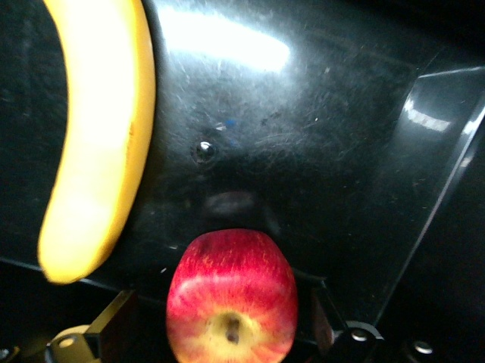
- Relative to my gripper, is the banana at column 103, row 33 on the left or the right?
- From what I can see, left.
- Relative to the gripper, how far over to the left or right is the apple at column 233, row 300, in mm?
- Should be 5mm right.
